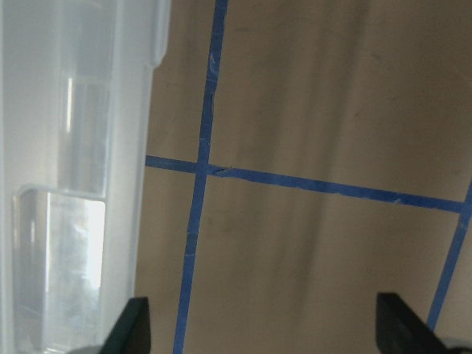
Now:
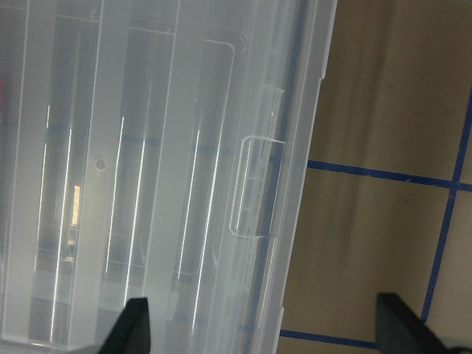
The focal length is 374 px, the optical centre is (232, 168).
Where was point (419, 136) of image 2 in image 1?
[418, 135]
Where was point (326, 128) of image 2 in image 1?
[274, 122]
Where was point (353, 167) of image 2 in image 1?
[315, 181]
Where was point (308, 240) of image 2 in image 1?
[248, 280]
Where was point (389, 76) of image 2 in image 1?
[375, 41]
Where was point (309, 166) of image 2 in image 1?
[250, 179]
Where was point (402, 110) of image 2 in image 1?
[393, 95]
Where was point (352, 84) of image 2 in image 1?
[315, 54]
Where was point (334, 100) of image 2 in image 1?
[286, 78]
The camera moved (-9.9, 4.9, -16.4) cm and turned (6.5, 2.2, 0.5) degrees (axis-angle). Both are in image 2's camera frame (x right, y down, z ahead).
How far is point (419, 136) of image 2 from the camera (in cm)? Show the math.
Match in image 1: (418, 135)
Lens distortion: small
With the camera's turn undone = (418, 135) rotated by (-6.5, -2.2, -0.5) degrees = (400, 176)
Shift in y = 176 - 136 = 40 px
Pixels from centre = 176 - 168 = 8 px
Depth = (focal length × move down - pixels from centre × move ahead) / shift = (374 × 4.9 - 8 × (-16.4)) / 40 = (1832.6 - (-131.2)) / 40 = 1963.8 / 40 = 49.1 cm
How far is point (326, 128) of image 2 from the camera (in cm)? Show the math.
Match in image 1: (274, 122)
Lens distortion: small
With the camera's turn undone = (274, 122) rotated by (-6.5, -2.2, -0.5) degrees = (259, 164)
Shift in x = 259 - 326 = -67 px
Pixels from centre = 259 - 232 = 27 px
Depth = (focal length × move right - pixels from centre × move ahead) / shift = (374 × (-9.9) - 27 × (-16.4)) / (-67) = (-3702.6 - (-442.8)) / (-67) = -3259.8 / (-67) = 48.7 cm
